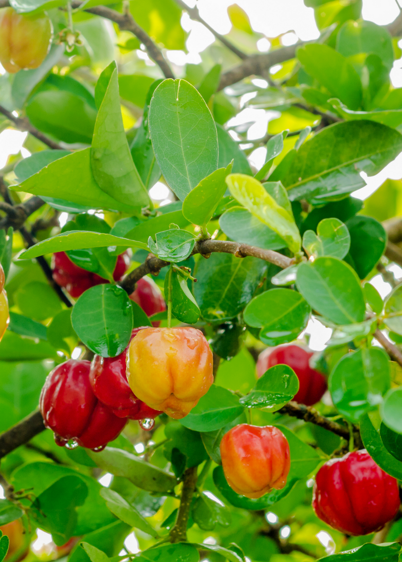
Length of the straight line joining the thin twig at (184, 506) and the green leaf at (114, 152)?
12.5 centimeters.
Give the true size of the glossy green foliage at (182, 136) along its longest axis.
3.1 centimeters.
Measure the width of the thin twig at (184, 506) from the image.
0.4 centimeters.
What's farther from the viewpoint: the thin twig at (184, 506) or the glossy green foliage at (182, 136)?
The thin twig.
